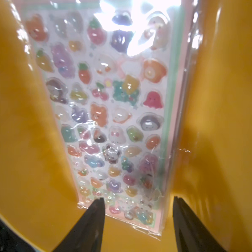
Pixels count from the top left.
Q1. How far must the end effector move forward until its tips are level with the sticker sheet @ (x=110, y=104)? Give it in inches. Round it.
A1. 1 inch.

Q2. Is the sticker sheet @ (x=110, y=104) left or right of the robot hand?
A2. Left.

